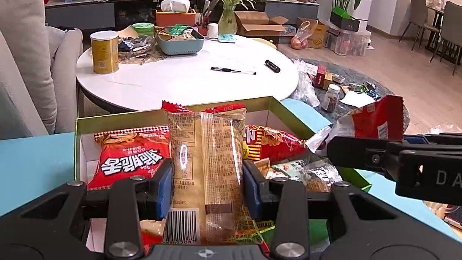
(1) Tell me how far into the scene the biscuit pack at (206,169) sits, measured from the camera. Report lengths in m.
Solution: around 0.141 m
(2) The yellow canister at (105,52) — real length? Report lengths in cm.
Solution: around 13.2 cm
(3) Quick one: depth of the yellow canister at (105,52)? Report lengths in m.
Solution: around 0.800 m
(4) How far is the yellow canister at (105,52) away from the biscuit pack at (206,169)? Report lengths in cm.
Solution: around 74.5 cm
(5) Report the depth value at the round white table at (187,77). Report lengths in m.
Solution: around 0.838 m
